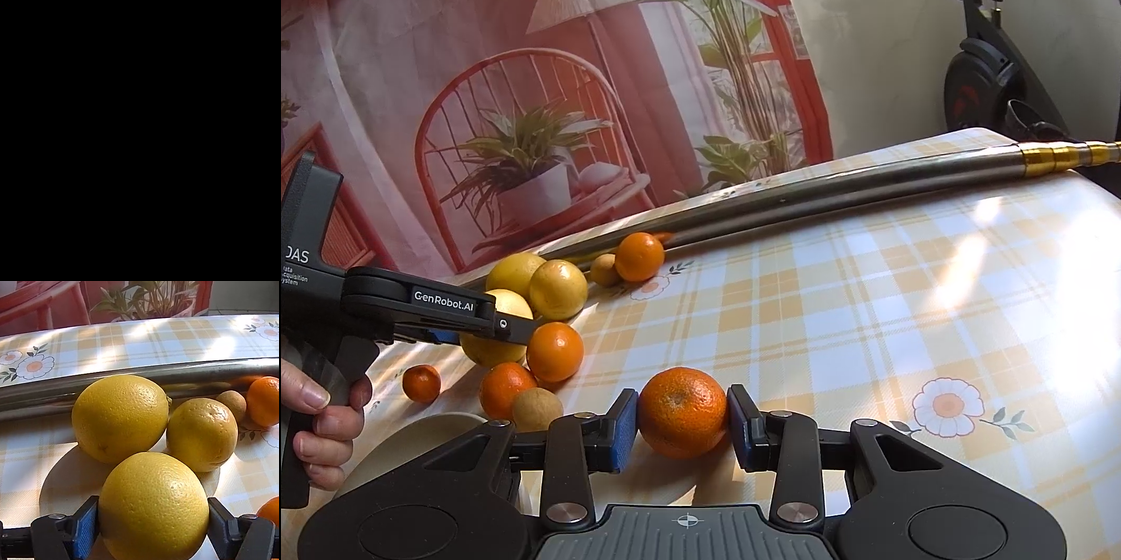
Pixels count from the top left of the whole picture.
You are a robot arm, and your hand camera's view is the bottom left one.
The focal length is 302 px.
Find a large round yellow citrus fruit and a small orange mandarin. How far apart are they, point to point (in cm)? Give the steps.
Large round yellow citrus fruit: at (154, 510), depth ≈ 11.4 cm
Small orange mandarin: at (268, 401), depth ≈ 20.4 cm
Offset in the image plane ≈ 9.8 cm
Depth offset = 20.4 - 11.4 = 9.0 cm
Total distance = sqrt(offset in the image plane^2 + depth offset^2) = sqrt(9.8^2 + 9.0^2) = 13.3 cm
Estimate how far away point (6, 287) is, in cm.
43.3
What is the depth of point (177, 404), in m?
0.226
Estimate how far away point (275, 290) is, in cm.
123.3
